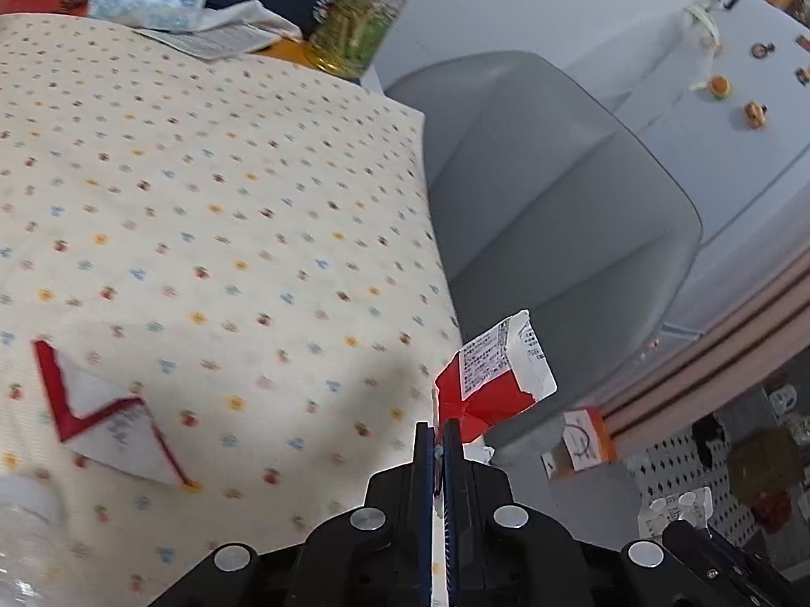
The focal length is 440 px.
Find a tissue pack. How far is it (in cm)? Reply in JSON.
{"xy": [160, 0], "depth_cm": 29.0}
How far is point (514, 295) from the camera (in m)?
0.564
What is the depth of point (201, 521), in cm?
15.0
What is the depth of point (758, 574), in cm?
17.3
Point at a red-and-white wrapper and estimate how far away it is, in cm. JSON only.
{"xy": [502, 373], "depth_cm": 14.8}
